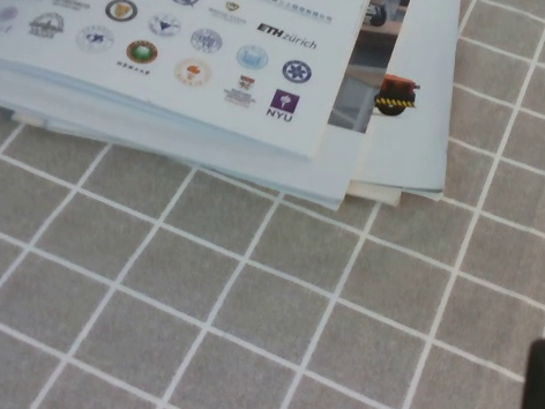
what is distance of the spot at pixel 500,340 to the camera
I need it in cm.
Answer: 32.4 centimetres
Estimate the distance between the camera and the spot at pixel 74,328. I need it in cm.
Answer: 32.3 centimetres
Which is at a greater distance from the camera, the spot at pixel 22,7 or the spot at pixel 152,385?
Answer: the spot at pixel 22,7
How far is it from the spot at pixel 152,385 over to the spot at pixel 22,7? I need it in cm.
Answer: 22.4 centimetres
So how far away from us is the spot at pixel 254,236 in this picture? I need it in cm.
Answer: 35.0 centimetres
